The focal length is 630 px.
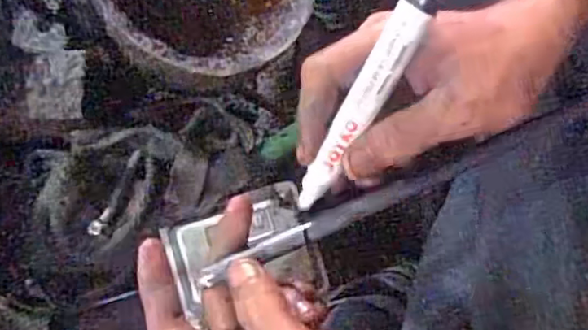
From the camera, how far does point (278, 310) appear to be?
0.283 m

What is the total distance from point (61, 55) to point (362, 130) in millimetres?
176

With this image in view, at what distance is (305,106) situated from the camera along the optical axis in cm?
29.9

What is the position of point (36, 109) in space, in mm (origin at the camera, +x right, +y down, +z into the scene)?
(-139, -31, 342)

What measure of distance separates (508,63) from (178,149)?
0.194m

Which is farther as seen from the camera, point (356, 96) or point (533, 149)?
point (533, 149)

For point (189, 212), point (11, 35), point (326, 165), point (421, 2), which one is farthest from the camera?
point (189, 212)

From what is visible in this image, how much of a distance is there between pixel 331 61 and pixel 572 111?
16.4 cm

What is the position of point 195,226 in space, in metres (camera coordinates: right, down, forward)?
(-0.056, 0.034, 0.363)

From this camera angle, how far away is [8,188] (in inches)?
14.00

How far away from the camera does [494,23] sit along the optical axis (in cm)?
29.9

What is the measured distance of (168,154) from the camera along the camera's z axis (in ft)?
1.225

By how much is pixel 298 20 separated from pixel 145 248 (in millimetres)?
161

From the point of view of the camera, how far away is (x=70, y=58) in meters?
0.348

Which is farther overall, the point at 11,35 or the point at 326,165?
the point at 11,35

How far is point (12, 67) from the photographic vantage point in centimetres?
33.9

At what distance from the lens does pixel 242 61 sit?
1.216 ft

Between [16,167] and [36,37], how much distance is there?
7.3 cm

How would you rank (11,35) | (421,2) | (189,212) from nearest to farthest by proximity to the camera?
1. (421,2)
2. (11,35)
3. (189,212)

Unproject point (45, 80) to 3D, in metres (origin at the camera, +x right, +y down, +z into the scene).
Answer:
(-0.136, -0.047, 0.343)

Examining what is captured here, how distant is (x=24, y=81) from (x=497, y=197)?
28.1 cm

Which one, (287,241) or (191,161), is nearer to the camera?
(287,241)

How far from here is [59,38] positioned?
0.348m
